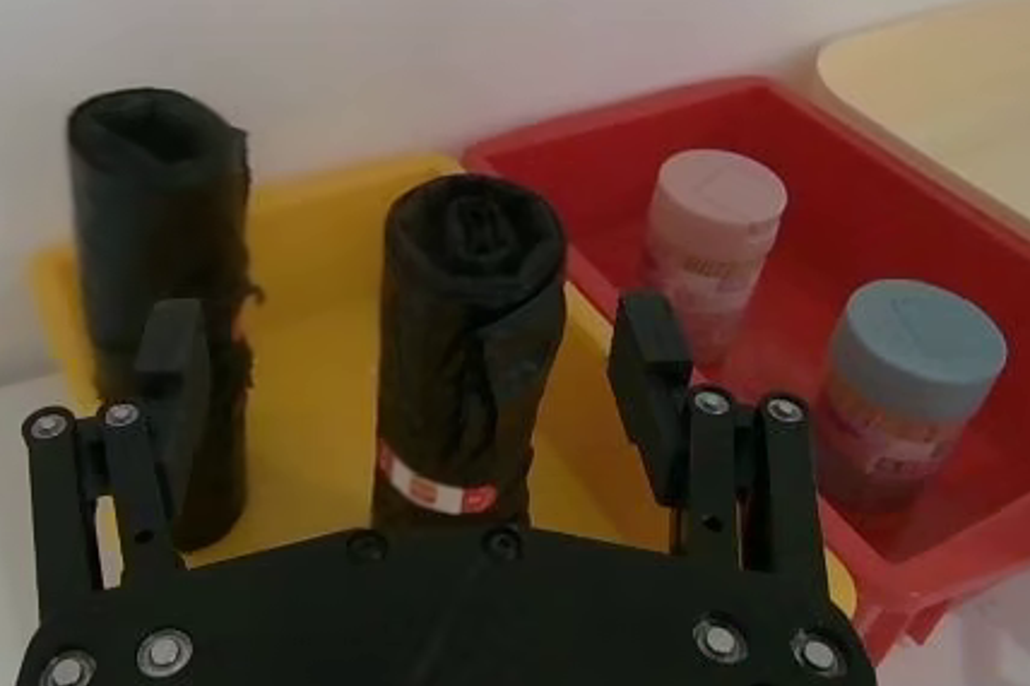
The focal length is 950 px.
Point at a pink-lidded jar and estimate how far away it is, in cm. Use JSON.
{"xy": [718, 205], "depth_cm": 37.2}
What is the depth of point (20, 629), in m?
0.306
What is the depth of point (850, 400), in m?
0.322
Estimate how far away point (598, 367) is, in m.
0.327
